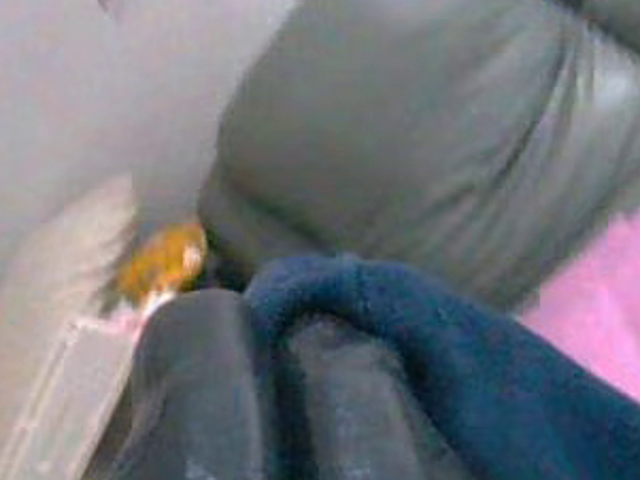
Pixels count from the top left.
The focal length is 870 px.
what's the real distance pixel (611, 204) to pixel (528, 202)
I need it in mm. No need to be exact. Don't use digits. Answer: One hundred eight millimetres
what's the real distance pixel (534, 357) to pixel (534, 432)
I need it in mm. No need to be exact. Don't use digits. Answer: Nine millimetres
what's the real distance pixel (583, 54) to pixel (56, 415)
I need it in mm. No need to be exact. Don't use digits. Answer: Eight hundred eighty-two millimetres
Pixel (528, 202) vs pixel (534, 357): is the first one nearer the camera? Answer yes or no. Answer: No
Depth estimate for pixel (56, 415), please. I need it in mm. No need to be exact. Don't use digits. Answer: One thousand ninety-one millimetres
